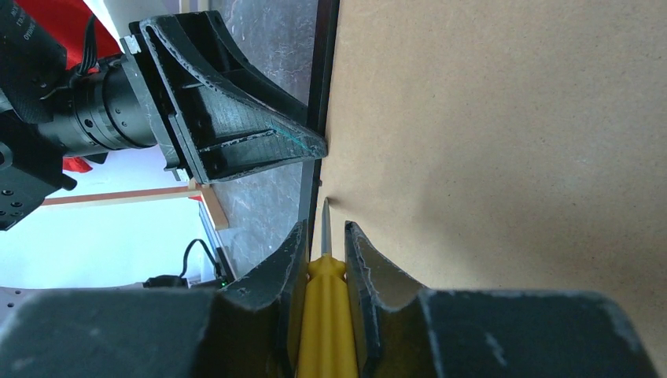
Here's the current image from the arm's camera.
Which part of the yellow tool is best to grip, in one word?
Handle
Judge whether the yellow-handled screwdriver at (324, 314) lies more than 60 millimeters away from the camera.
Yep
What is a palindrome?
A palindrome is a word or phrase that reads the same forwards and backwards.
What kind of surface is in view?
It is a plain tan or brown surface with a dark edge.
Please report the distance between the lens and the point at (511, 118). Roughly is fine. Tell me briefly.
116 millimeters from the camera.
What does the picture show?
A gripper holds a yellow-handled tool with a thin metal shaft over a tan surface, with a black robot arm's gripper nearby.
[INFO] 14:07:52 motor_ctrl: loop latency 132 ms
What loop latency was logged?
The logged loop latency was 132 ms.
Between the yellow-handled screwdriver at (324, 314) and the point at (511, 118), how far is it? Roughly is fine. Tell me briefly.
approx 90 millimeters
